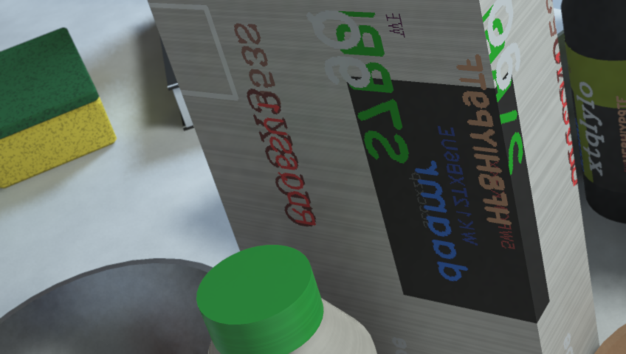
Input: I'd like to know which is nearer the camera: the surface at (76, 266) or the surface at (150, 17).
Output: the surface at (76, 266)
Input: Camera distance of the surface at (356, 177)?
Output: 286 millimetres
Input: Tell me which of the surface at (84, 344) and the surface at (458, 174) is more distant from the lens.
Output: the surface at (84, 344)
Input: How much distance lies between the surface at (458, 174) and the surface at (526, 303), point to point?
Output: 43 millimetres
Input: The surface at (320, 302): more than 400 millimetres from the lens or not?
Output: no
